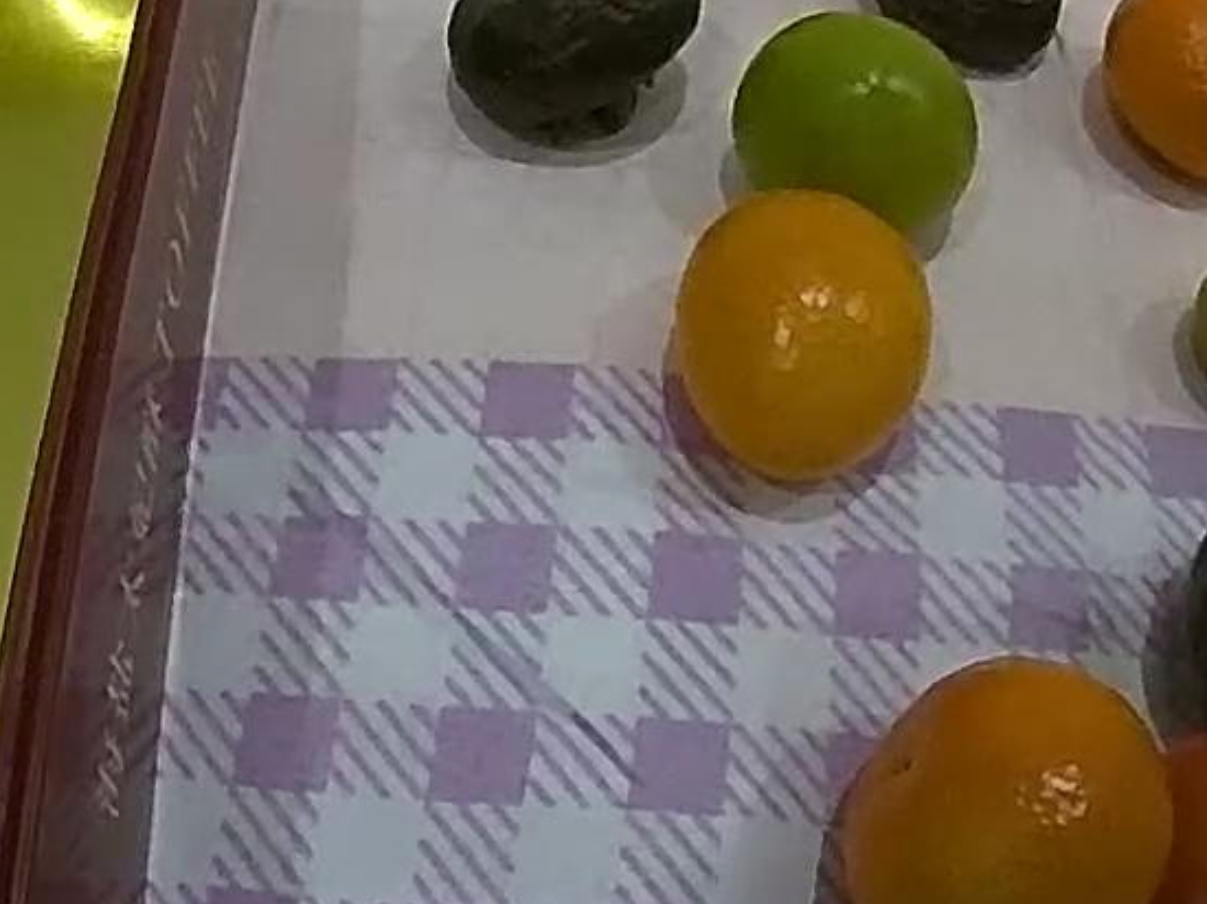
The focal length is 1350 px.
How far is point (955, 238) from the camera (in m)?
0.204
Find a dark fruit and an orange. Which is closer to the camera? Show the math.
Dark fruit: pixel (560, 38), depth ≈ 19.3 cm
Orange: pixel (804, 306), depth ≈ 16.5 cm
Comparison: 16.5 < 19.3
Answer: orange
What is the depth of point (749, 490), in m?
0.187
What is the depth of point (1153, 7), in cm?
19.3
